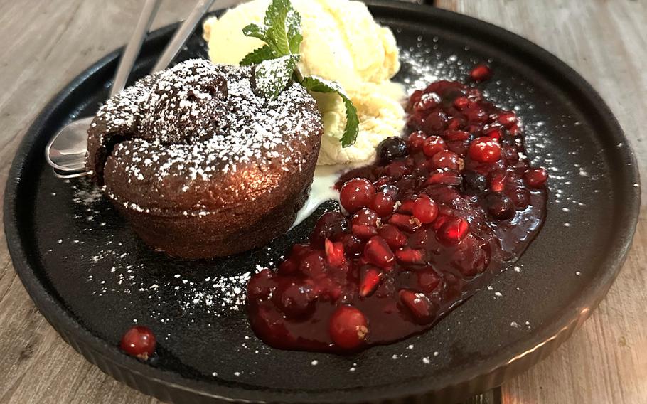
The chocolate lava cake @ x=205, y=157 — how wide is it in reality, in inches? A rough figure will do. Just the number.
3

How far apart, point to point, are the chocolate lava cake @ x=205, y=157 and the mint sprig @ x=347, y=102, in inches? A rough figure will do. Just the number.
2

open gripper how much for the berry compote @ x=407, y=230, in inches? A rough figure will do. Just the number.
2

